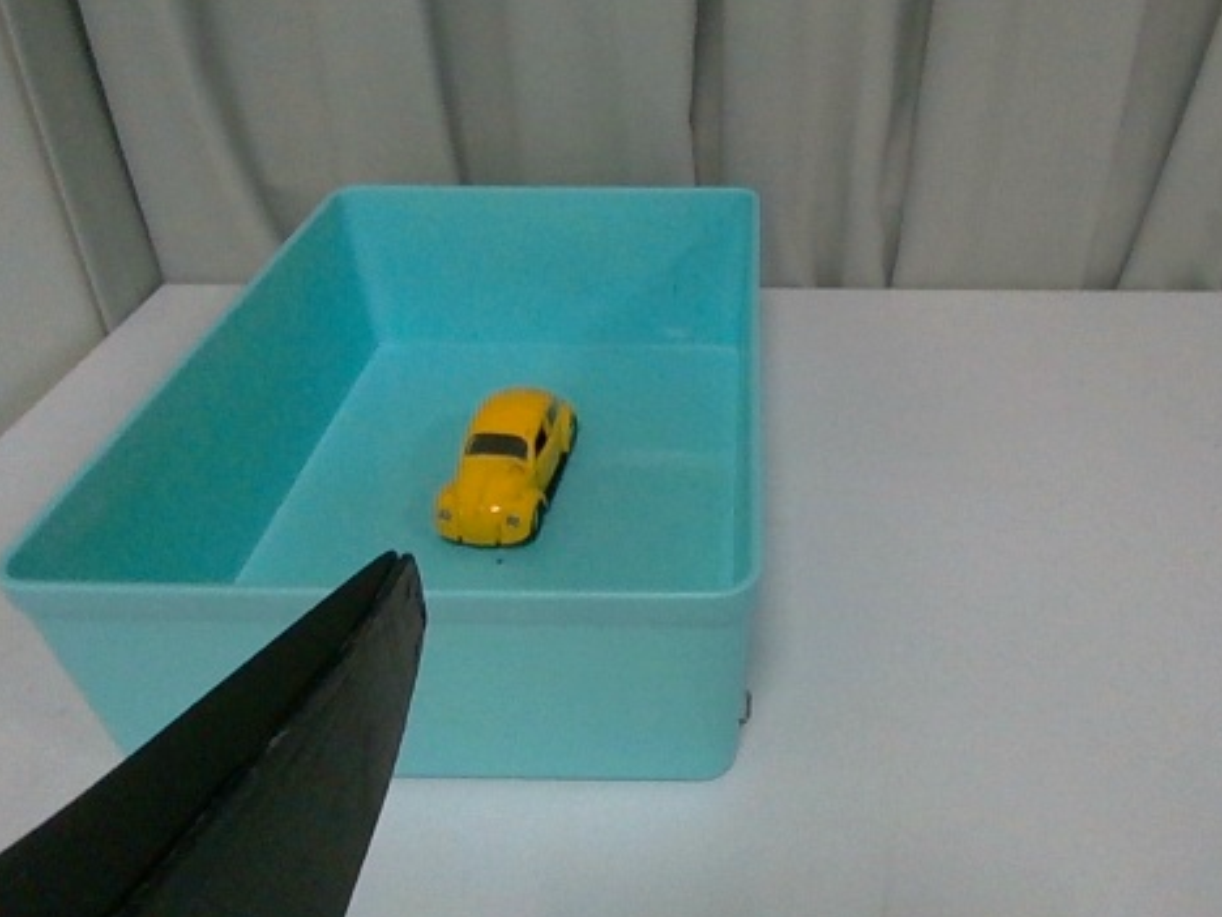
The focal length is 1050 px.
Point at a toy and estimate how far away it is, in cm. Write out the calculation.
Location: (520, 432)
Opposite edges: (476, 545), (538, 390)
Span in the image = sqrt((538 - 476)^2 + (545 - 390)^2) = 167 px
True span: about 7.8 cm
Distance = focal length * true span / span in the image = 1050 * 7.8 / 167 = 49.0 cm
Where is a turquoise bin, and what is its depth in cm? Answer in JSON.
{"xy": [291, 455], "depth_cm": 50.6}
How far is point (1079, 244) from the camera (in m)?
0.654
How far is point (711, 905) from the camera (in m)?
0.337
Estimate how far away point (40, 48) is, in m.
0.568
